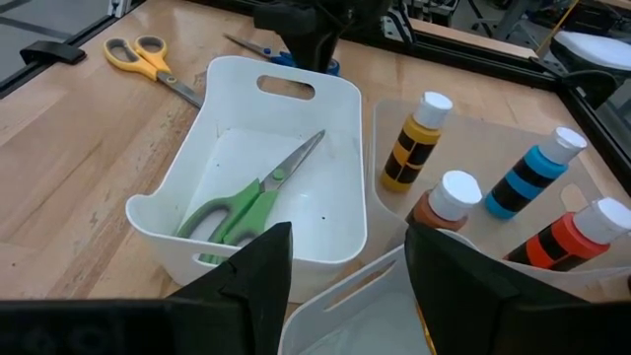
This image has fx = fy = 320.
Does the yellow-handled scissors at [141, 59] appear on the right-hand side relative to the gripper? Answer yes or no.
no
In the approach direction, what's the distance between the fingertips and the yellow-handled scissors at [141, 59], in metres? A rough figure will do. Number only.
0.31
